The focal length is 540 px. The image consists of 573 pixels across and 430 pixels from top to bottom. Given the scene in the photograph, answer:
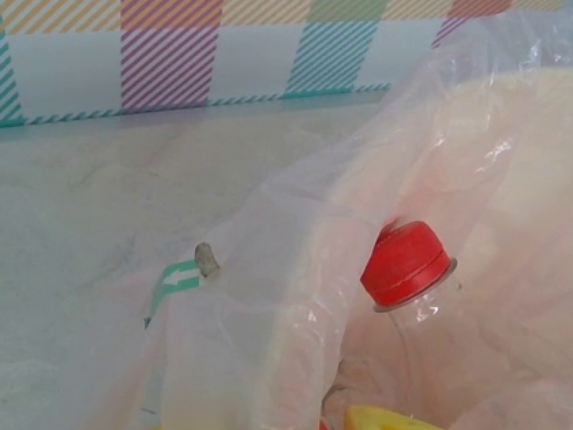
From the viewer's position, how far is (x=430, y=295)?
18.3 centimetres

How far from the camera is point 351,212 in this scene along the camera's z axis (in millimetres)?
100

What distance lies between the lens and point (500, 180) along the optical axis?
0.189m

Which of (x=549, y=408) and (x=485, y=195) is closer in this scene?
(x=549, y=408)

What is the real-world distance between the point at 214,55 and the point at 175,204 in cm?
15.3

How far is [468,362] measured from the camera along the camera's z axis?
18.1cm

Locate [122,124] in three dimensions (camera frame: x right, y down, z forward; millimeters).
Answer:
(-152, -83, 498)

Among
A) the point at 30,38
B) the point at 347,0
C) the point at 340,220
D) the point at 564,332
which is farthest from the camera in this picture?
the point at 347,0

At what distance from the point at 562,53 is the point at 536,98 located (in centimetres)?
1.4

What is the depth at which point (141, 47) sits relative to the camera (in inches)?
18.50

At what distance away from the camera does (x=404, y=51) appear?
2.005 feet

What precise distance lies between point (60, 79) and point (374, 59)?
0.328 m

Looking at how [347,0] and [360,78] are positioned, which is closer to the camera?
[347,0]

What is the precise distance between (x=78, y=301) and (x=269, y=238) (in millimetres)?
335

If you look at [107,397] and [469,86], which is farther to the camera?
[107,397]

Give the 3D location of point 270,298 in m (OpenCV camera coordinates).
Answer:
(-0.002, 0.013, 0.082)

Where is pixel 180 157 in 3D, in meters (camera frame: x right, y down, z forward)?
(-0.096, -0.052, 0.488)

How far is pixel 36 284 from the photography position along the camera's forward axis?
386 millimetres

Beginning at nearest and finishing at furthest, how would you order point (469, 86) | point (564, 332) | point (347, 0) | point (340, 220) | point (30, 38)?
1. point (340, 220)
2. point (469, 86)
3. point (564, 332)
4. point (30, 38)
5. point (347, 0)

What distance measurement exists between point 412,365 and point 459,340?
1.9 centimetres

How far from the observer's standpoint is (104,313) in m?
0.385

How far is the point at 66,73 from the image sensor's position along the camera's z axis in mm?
461

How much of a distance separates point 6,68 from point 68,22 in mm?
66
